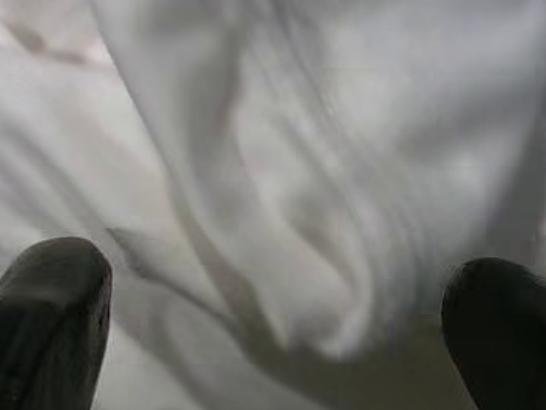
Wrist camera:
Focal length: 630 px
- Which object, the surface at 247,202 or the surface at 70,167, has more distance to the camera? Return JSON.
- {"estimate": "surface at 70,167"}
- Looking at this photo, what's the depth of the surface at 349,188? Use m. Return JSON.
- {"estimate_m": 0.090}
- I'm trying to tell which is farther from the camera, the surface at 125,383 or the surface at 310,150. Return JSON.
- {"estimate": "surface at 125,383"}
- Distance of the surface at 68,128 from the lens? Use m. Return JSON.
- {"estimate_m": 0.125}
